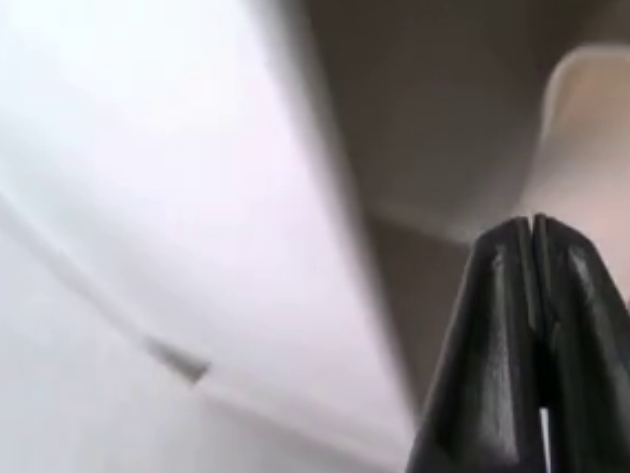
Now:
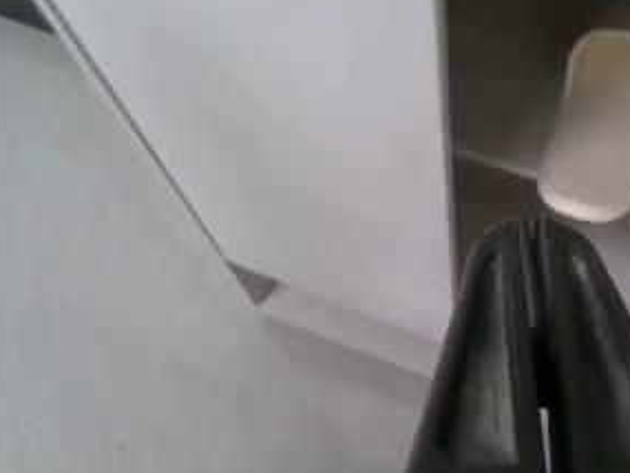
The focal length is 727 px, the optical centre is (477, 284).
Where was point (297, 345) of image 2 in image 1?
[238, 436]
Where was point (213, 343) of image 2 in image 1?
[140, 431]
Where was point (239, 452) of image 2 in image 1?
out of view
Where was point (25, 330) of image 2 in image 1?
out of view
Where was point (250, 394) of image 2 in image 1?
out of view
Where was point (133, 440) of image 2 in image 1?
out of view
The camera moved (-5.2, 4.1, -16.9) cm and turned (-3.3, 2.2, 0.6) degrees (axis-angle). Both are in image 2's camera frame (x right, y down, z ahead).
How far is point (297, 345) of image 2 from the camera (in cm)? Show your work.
In image 1: (238, 436)
Lens distortion: small
Without the rotation = (238, 436) rotated by (3.3, -2.2, -0.6) degrees = (211, 397)
Parallax in x = 211 - 297 = -86 px
Pixels from centre = 211 - 477 = -266 px
Depth = (focal length × move right - pixels from centre × move ahead) / parallax = (727 × (-5.2) - (-266) × (-16.9)) / (-86) = (-3780.4 - 4495.4) / (-86) = -8275.8 / (-86) = 96.2 cm
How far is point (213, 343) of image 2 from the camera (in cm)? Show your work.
In image 1: (140, 431)
Lens distortion: small
Without the rotation = (140, 431) rotated by (3.3, -2.2, -0.6) degrees = (110, 394)
Parallax in x = 110 - 213 = -103 px
Pixels from centre = 110 - 477 = -367 px
Depth = (focal length × move right - pixels from centre × move ahead) / parallax = (727 × (-5.2) - (-367) × (-16.9)) / (-103) = (-3780.4 - 6202.3) / (-103) = -9982.7 / (-103) = 96.9 cm
